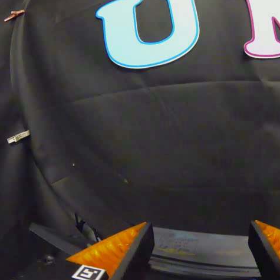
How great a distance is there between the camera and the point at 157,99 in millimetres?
536

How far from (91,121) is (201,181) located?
43.8 cm

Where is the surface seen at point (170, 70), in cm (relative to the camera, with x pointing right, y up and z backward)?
(7.1, 21.6, -48.9)

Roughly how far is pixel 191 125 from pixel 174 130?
0.184 feet

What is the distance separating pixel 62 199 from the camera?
89.4cm

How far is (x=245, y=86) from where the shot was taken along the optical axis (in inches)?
16.83

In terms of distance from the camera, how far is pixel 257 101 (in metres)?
0.428

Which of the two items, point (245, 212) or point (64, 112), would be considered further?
point (64, 112)

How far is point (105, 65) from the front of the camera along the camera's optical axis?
21.89 inches

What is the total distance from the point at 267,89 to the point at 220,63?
0.146 m

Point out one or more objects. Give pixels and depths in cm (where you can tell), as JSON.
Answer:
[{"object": "washing machine", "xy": [197, 262]}, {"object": "black cloth wall", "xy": [221, 139], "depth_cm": 50.9}]

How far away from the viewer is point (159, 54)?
1.585ft

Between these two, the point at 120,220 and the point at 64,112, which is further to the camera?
the point at 120,220

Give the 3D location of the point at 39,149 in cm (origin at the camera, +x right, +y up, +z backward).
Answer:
(-47.4, -3.8, -81.1)

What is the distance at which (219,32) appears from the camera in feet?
1.301

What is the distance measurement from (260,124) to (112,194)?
2.079ft

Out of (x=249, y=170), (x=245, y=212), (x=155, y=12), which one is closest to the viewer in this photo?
(x=155, y=12)

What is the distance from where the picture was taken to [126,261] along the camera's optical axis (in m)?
0.090
